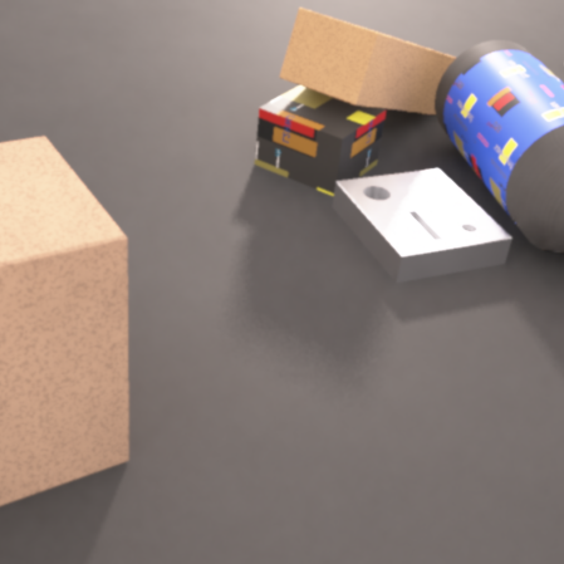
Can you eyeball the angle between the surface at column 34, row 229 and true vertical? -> Approx. 90 degrees.
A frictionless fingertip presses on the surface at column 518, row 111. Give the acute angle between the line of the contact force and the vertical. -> Approx. 40 degrees.
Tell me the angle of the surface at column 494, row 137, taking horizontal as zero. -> Approx. 71 degrees.
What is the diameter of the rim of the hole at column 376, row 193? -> Approx. 14 millimeters.
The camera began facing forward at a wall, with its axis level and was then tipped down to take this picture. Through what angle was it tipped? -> Approx. 35 degrees.
